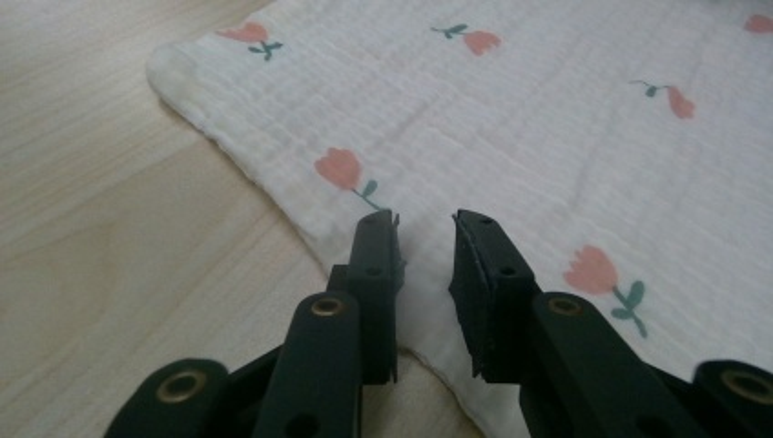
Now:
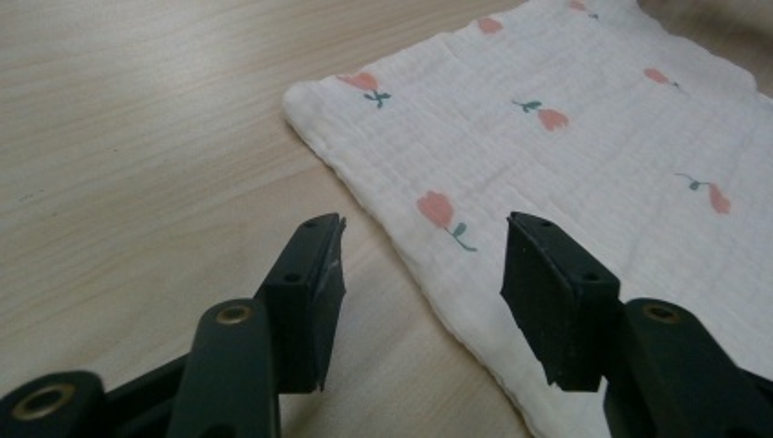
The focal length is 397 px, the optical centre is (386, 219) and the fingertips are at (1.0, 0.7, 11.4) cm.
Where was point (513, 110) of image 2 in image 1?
[433, 39]
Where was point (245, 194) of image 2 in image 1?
[110, 188]
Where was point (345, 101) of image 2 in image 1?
[225, 58]
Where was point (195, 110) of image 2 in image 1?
[43, 99]
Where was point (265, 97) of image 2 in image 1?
[132, 70]
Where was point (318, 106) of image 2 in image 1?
[190, 70]
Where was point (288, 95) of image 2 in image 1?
[151, 62]
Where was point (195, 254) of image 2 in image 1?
[48, 270]
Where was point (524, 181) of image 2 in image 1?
[447, 119]
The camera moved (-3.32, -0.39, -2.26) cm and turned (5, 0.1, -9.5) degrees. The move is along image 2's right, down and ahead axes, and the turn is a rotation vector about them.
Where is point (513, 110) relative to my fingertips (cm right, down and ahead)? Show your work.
Match in image 1: (433, 39)
Lens distortion: small
With the camera's turn undone = (433, 39) rotated by (-5, -0.1, 9.5) degrees = (456, 89)
Shift in x = 456 - 513 = -57 px
Pixels from centre = 456 - 386 = 70 px
Depth = (focal length * move right - pixels from centre * move ahead) / shift = (397 * (-3.32) - 70 * (-2.26)) / (-57) = (-1318.04 - (-158.2)) / (-57) = -1159.84 / (-57) = 20.3 cm
Right of the camera = (x - centre x) * depth / focal length = (513 - 386) * 20.3 / 397 = 6.5 cm
Down from the camera = (y - centre y) * depth / focal length = (110 - 219) * 20.3 / 397 = -5.6 cm
Offset = (right, down, depth) - fingertips = (6.5, -5.6, 20.3) - (1.0, 0.7, 11.4) = (5.5, -6.3, 8.9) cm
Between the fingers? no
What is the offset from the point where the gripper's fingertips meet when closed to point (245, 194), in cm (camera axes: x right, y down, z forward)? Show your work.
Match in image 1: (110, 188)
Lens distortion: small
With the camera's turn undone = (110, 188) rotated by (-5, -0.1, 9.5) degrees = (117, 178)
Shift in x = 117 - 245 = -128 px
Pixels from centre = 117 - 386 = -269 px
Depth = (focal length * move right - pixels from centre * move ahead) / shift = (397 * (-3.32) - (-269) * (-2.26)) / (-128) = (-1318.04 - 607.94) / (-128) = -1925.98 / (-128) = 15.0 cm
Right of the camera = (x - centre x) * depth / focal length = (245 - 386) * 15.0 / 397 = -5.3 cm
Down from the camera = (y - centre y) * depth / focal length = (194 - 219) * 15.0 / 397 = -0.9 cm
Offset = (right, down, depth) - fingertips = (-5.3, -0.9, 15.0) - (1.0, 0.7, 11.4) = (-6.3, -1.6, 3.6) cm
Between the fingers? no
